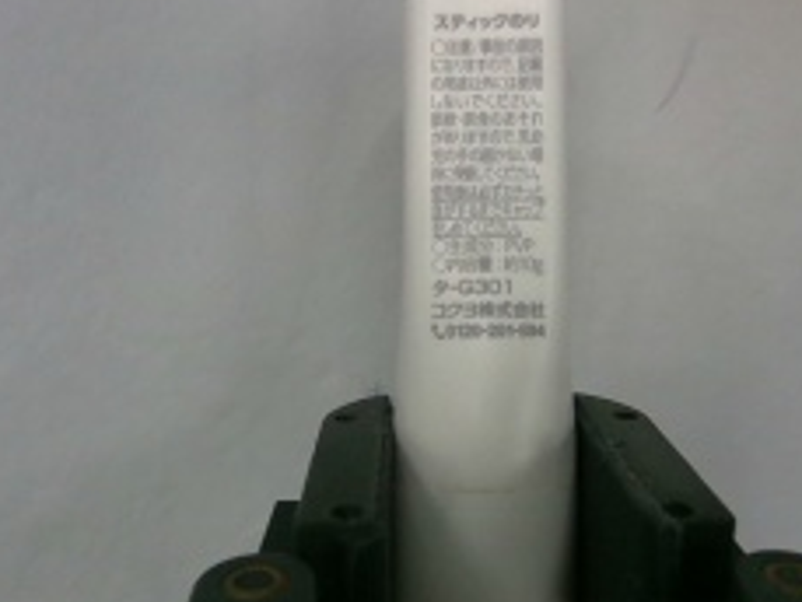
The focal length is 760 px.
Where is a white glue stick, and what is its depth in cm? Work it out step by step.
Pixel: (481, 362)
Edges: (404, 318), (562, 318)
Size in pixels = 562 − 404 = 158 px
Real size ≈ 1.6 cm
Depth = focal length × real size / size in pixels = 760 × 1.6 / 158 = 7.7 cm
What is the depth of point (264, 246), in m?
0.12
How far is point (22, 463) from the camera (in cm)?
11.8
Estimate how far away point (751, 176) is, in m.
0.13
